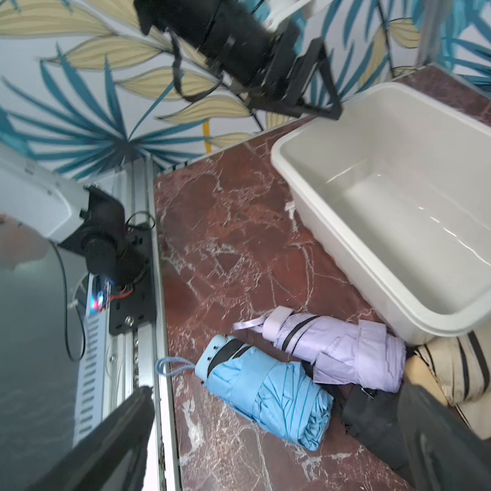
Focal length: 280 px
Q: Scanning this image right to left, as in Arabic, would you reach the beige umbrella near (466, 361) before or after the centre?
A: before
Q: Is the light-blue umbrella near (253, 383)'s center x pixel coordinate less than the lilac umbrella near (338, 348)'s?
A: yes
Q: Which horizontal direction in the camera image points from the beige umbrella near (466, 361) toward the black umbrella near (368, 416): left or right?
A: left
Q: Which sits closer to the frame's left border: the lilac umbrella near (338, 348) or the light-blue umbrella near (253, 383)?
A: the light-blue umbrella
